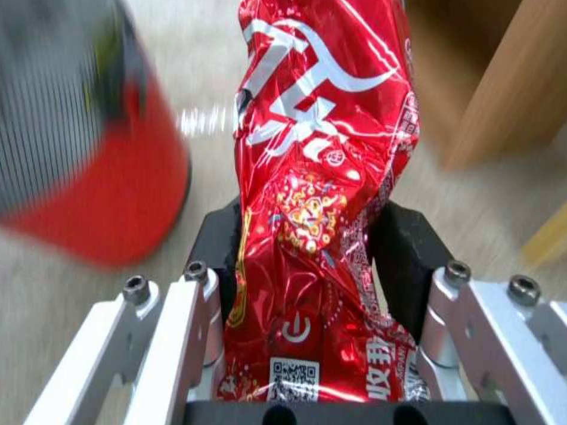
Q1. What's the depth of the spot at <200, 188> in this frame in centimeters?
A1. approx. 49.5 cm

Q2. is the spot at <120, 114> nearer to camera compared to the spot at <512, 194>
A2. yes

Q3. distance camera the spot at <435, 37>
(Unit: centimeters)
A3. approx. 71.7 cm

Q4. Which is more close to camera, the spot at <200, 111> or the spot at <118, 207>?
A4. the spot at <118, 207>

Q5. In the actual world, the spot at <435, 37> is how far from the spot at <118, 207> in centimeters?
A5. approx. 76.1 cm

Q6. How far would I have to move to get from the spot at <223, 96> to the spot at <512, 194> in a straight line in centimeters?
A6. approx. 61.1 cm

